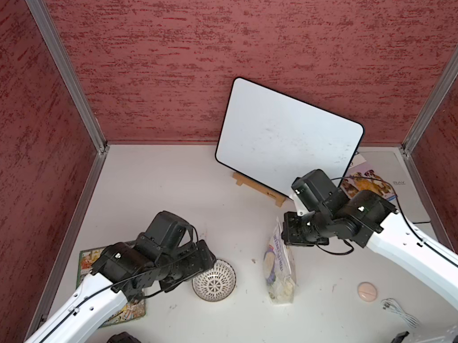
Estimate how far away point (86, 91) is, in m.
1.10
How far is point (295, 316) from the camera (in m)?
0.85
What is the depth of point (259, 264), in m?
0.93
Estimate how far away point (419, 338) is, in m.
0.61
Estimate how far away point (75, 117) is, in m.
1.10
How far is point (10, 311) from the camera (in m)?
0.79
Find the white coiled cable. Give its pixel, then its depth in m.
(392, 304), 0.843 m
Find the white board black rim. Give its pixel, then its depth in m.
(275, 139), 0.977 m
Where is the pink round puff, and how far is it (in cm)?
(367, 291), 86.5 cm
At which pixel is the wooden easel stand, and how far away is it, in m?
(241, 180), 1.073 m
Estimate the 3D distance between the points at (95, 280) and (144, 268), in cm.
7.1
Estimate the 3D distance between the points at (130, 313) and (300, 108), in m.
0.71
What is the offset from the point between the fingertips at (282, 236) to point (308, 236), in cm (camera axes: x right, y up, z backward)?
3.5, 2.3, 12.1
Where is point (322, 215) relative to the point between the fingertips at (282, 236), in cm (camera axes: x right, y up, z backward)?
5.1, 7.0, 16.2
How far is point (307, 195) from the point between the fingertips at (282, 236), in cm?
20.6
